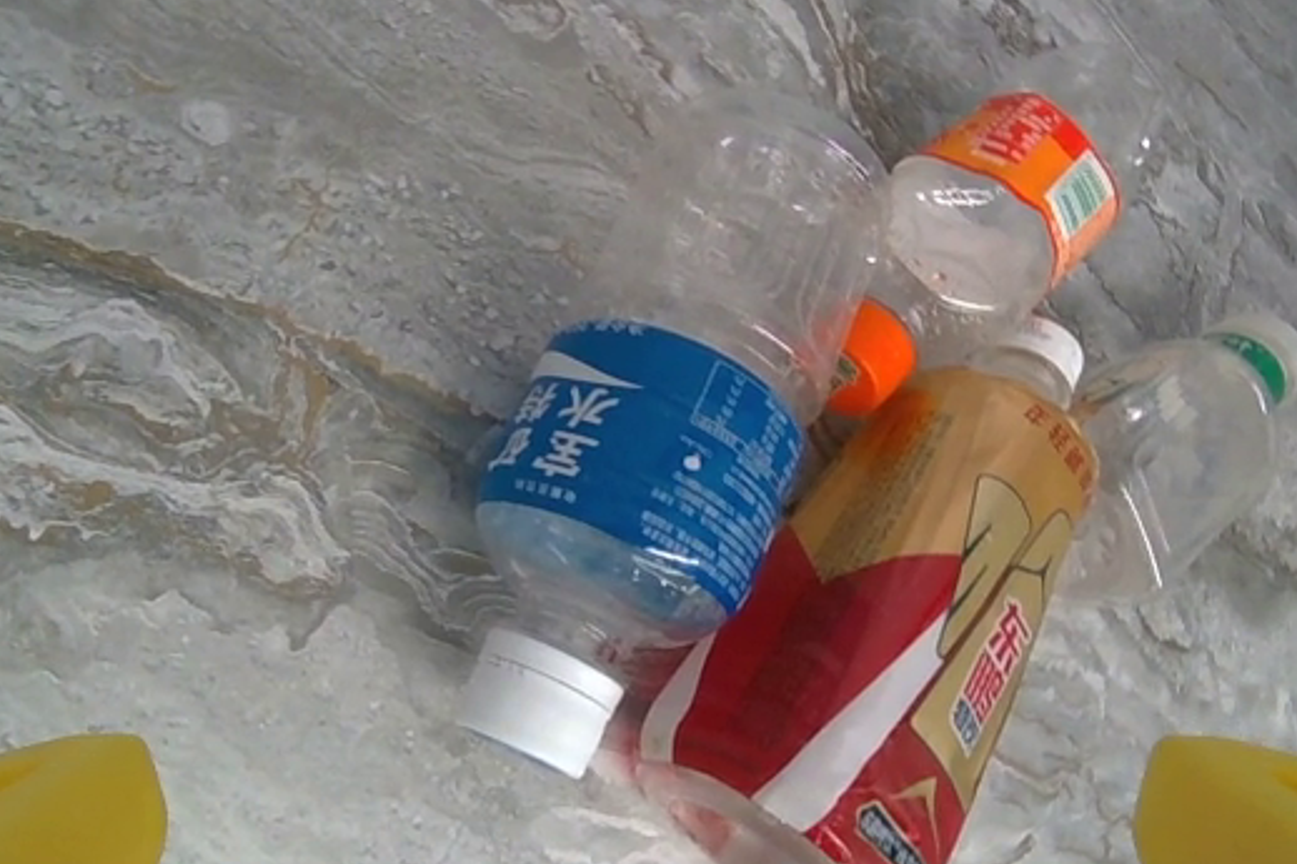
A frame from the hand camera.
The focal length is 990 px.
1. open gripper how much for the blue-labelled bottle located at (639, 472) (metres)?
0.061
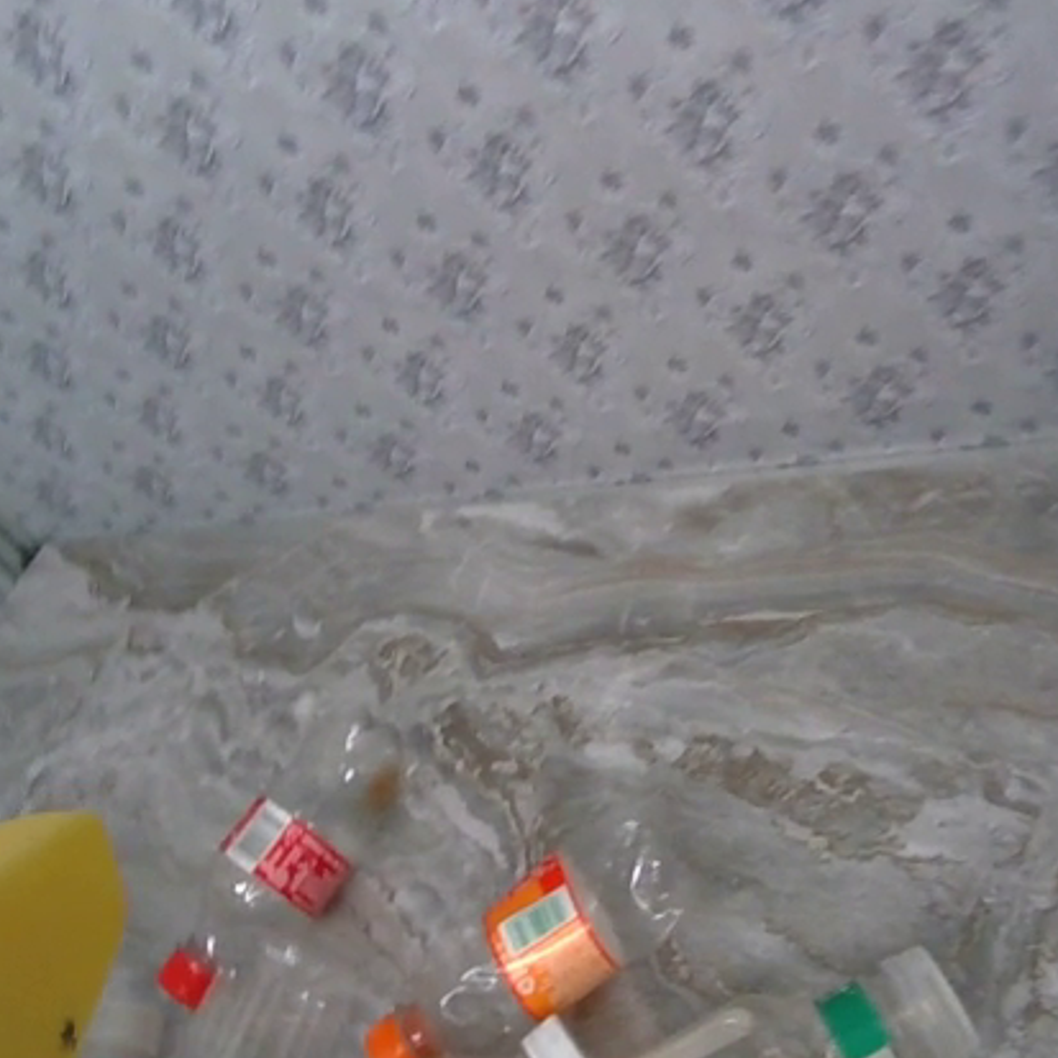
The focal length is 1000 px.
2. open gripper how much for the orange-and-white label located at (552, 956) (metres)?
0.040
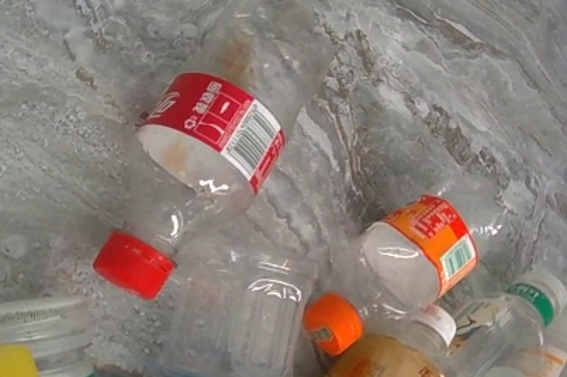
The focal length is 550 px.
3. open gripper how much for the red cap located at (125, 260) (metres)?
0.020
